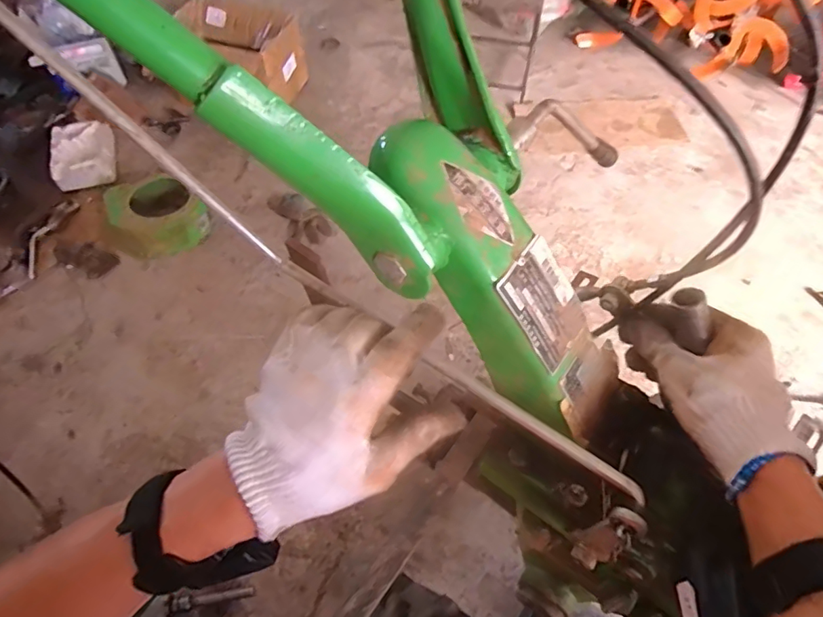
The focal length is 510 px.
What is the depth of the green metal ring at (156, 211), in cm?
112.9
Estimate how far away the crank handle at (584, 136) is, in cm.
43.3
